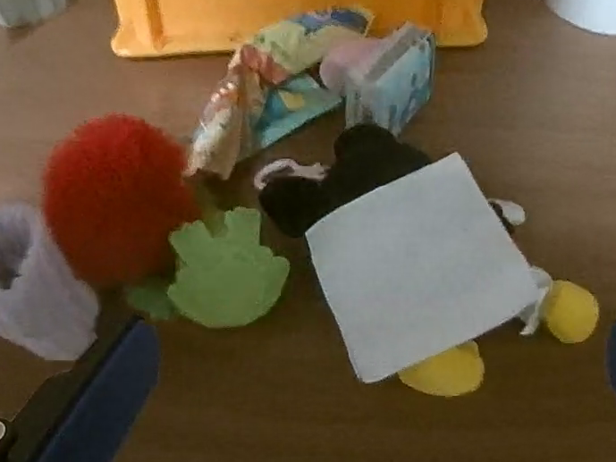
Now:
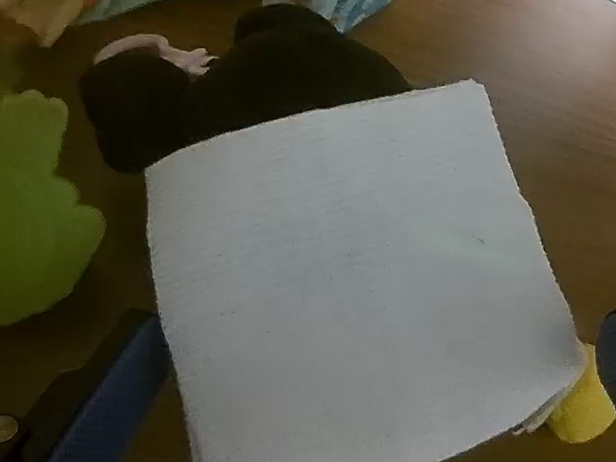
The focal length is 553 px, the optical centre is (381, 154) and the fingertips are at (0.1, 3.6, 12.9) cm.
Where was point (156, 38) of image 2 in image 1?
[288, 162]
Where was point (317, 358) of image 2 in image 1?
[401, 299]
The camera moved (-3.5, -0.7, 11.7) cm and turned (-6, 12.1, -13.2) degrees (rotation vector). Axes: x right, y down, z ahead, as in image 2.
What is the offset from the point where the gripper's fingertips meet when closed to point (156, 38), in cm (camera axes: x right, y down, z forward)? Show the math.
Match in image 1: (288, 162)
Lens distortion: too large to triangulate
Depth by eye: about 16.9 cm
Right of the camera: about -7.5 cm
Down from the camera: about -3.8 cm
Offset = (right, down, depth) - fingertips = (-7.5, -3.8, 16.9) - (0.1, 3.6, 12.9) = (-7.6, -7.4, 4.0) cm
Would closing now pinch that exact spot? no
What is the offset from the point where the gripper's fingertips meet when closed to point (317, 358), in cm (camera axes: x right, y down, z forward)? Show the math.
Match in image 1: (401, 299)
Lens distortion: small
Without the rotation = (401, 299) rotated by (6, -12.1, 13.2) degrees = (258, 228)
Disparity in y = 228 - 358 = -130 px
Pixels from centre = 228 - 154 = 74 px
Depth = (focal length * move down - pixels from centre * move ahead) / disparity = (553 * (-0.7) - 74 * 11.7) / (-130) = (-387.1 - 865.8) / (-130) = -1252.9 / (-130) = 9.6 cm
Right of the camera: about -1.2 cm
Down from the camera: about 3.8 cm
Offset = (right, down, depth) - fingertips = (-1.2, 3.8, 9.6) - (0.1, 3.6, 12.9) = (-1.3, 0.2, -3.3) cm
Would closing now pinch that exact spot? maybe
